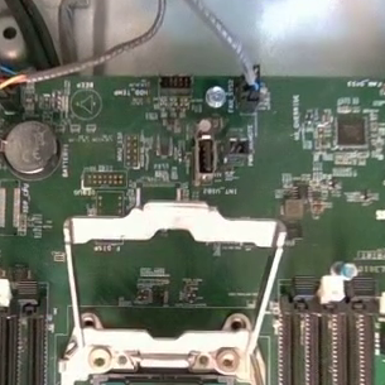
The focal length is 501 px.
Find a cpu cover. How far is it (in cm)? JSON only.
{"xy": [172, 218], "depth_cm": 13.3}
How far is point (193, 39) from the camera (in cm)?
20.9
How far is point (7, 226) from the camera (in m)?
0.19
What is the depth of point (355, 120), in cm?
19.0
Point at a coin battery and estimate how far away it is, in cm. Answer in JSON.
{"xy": [30, 148], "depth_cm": 18.6}
